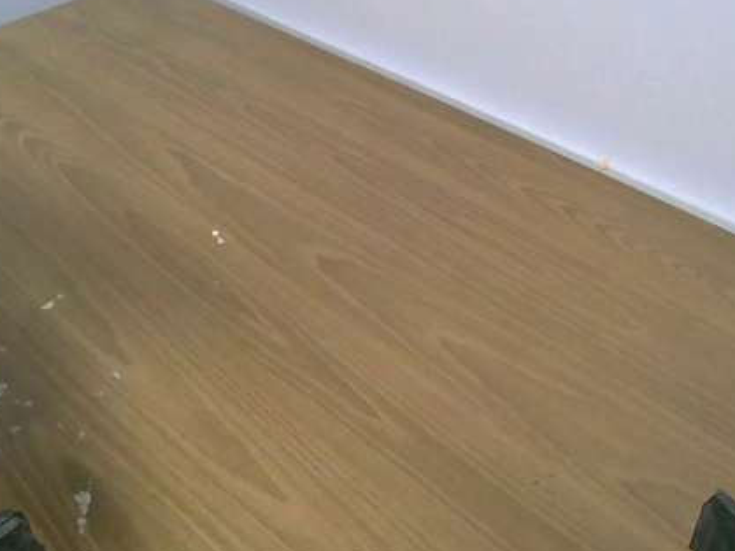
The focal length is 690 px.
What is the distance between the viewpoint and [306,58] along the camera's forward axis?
701mm

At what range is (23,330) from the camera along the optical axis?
43.7 centimetres

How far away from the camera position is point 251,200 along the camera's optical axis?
53.3 cm

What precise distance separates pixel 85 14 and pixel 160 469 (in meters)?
0.61

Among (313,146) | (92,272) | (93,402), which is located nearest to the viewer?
(93,402)

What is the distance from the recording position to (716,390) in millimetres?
400

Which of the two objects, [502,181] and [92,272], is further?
[502,181]

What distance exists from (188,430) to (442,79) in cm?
43.2

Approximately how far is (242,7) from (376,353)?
0.54 meters

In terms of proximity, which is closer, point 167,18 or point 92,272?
point 92,272

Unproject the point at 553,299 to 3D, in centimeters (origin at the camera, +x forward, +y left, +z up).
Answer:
(45.5, -12.3, -1.6)

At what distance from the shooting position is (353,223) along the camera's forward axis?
1.683ft

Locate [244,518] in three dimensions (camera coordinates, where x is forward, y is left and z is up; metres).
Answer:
(0.343, 0.063, -0.124)

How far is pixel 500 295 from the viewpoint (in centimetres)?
45.7

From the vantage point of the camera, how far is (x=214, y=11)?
0.79 m

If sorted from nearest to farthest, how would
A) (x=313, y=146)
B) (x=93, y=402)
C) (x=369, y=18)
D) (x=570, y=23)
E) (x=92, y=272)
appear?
(x=93, y=402), (x=92, y=272), (x=570, y=23), (x=313, y=146), (x=369, y=18)

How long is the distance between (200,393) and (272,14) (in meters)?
0.53

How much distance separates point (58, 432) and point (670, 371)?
0.36m

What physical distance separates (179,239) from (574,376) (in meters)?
0.29

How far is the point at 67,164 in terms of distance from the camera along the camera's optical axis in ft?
1.87

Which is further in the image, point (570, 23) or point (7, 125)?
point (7, 125)

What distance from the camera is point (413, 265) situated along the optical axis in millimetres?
479

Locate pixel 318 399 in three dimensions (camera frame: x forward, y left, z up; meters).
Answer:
(0.398, 0.029, -0.072)
